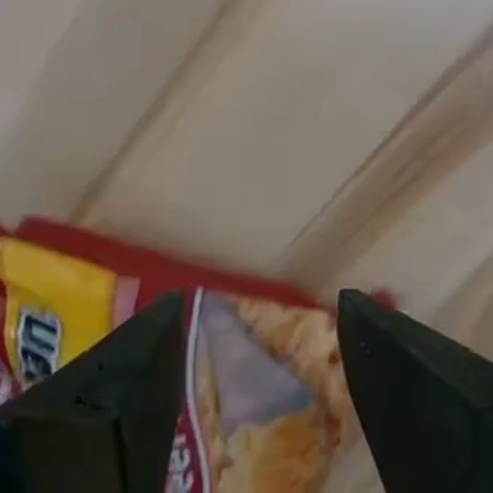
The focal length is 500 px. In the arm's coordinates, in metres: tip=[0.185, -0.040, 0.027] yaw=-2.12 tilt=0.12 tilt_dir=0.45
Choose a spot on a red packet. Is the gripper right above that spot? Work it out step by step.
Red packet: at (245, 356)
Going straight down, the gripper lands at: (266, 245)
Gap right in the picture ≈ -0.005 m
Gap up in the picture ≈ -0.023 m
Picture right, in the arm's axes = (cos(yaw), sin(yaw)) = (cos(-2.12), sin(-2.12)) = (-0.522, -0.853)
Picture up, in the arm's axes = (-sin(yaw), cos(yaw)) = (0.853, -0.522)
Move = gap right * picture right + gap up * picture up = -0.005 * (-0.522, -0.853) + (-0.023) * (0.853, -0.522) = (-0.017, 0.016) m
Goal = tip + move = (0.185, -0.040) + (-0.017, 0.016) = (0.168, -0.024) m
Length of the move = sqrt((-0.017)^2 + 0.016^2) = 0.023 m
Lined up (within 0.02 m)? 0.023 >= 0.02, so no
